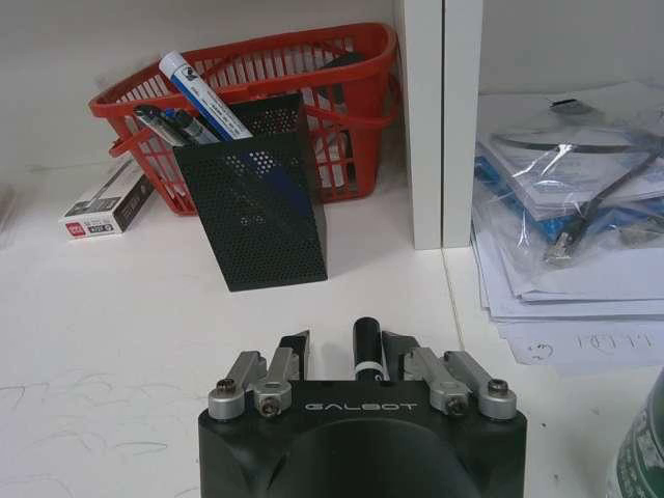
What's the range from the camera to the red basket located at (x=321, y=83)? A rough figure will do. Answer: 11 in
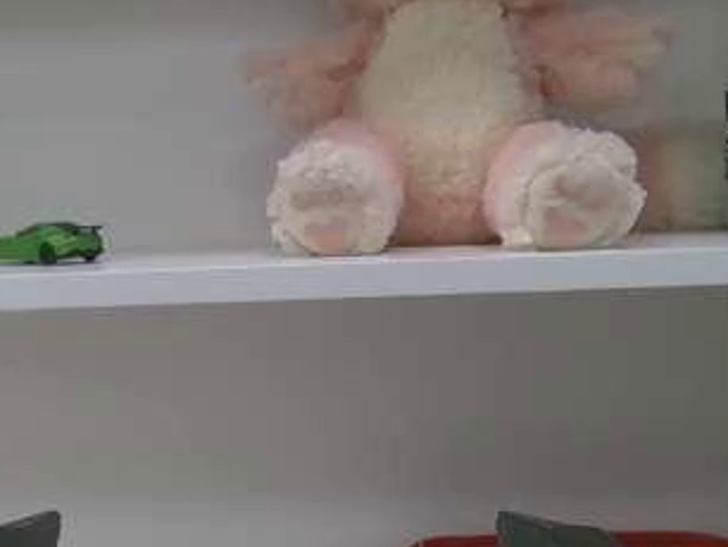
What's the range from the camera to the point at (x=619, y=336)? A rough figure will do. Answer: 29 in
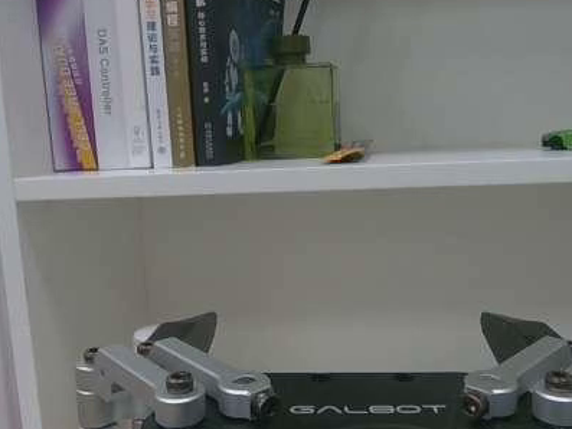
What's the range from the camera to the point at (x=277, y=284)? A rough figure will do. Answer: 27 in
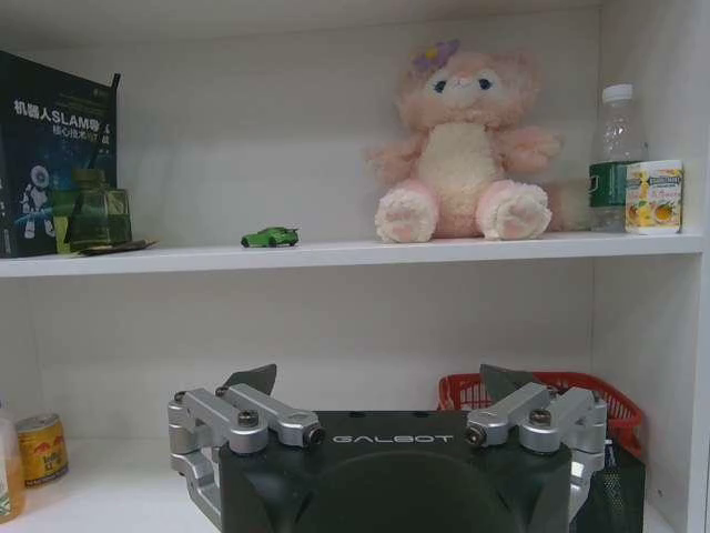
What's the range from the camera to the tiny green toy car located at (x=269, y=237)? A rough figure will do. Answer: 21 in
